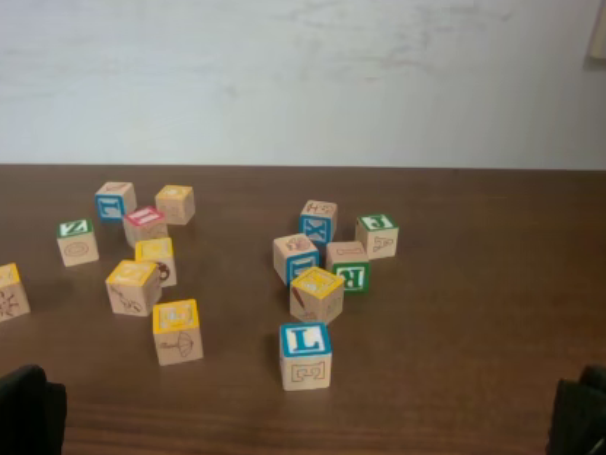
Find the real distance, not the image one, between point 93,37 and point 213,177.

0.219 meters.

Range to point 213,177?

0.606 meters.

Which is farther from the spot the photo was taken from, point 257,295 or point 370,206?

Point 370,206.

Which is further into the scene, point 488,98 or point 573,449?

Point 488,98.

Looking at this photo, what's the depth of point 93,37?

0.553 meters.

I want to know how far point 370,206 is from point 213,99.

0.239 meters.

